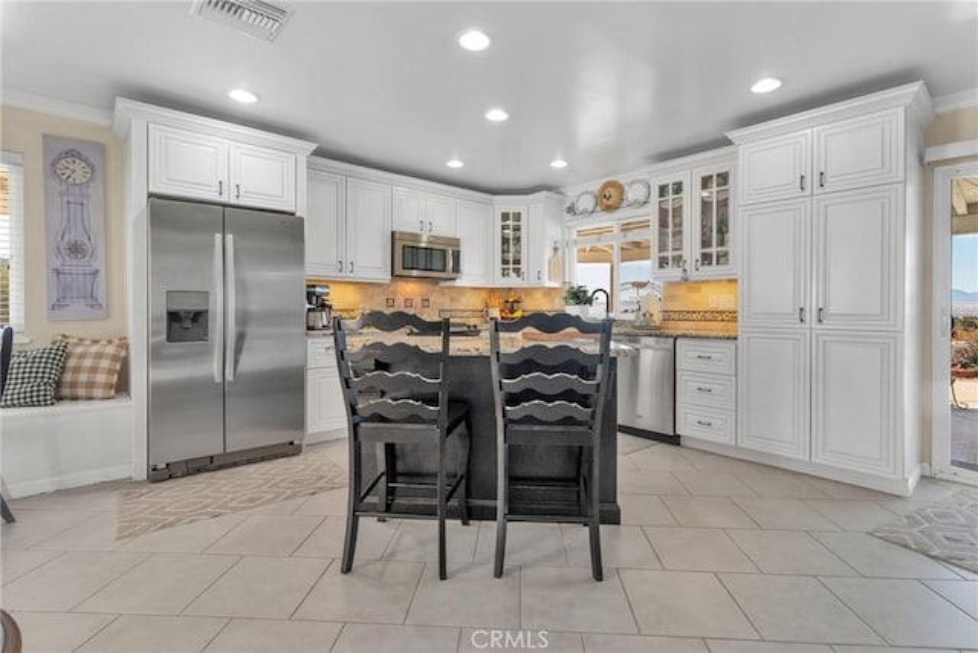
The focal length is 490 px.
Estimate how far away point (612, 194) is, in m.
5.207
